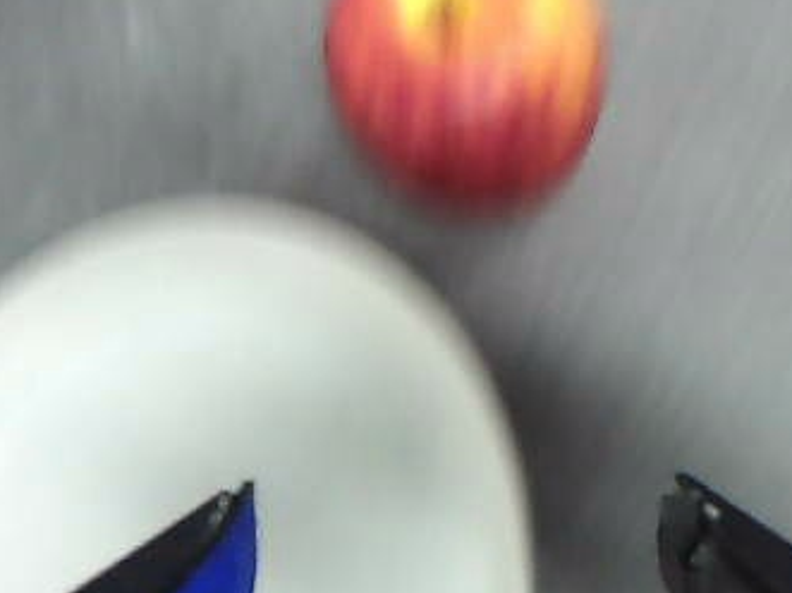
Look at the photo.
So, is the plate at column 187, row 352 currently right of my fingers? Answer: nope
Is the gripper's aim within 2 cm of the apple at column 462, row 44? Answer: nope
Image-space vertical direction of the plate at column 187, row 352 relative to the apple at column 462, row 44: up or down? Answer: down
